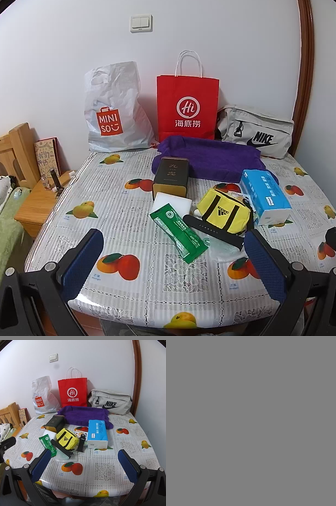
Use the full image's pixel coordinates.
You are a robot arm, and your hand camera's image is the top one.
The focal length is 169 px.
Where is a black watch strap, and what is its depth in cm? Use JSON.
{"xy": [213, 233], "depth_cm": 31.3}
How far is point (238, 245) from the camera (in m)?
0.29
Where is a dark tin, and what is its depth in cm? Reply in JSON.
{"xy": [171, 177], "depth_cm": 39.2}
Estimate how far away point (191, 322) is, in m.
0.20
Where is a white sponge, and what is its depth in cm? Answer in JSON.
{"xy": [174, 201], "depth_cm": 36.0}
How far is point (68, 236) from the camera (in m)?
0.31
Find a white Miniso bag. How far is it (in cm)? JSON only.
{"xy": [113, 112], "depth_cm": 48.5}
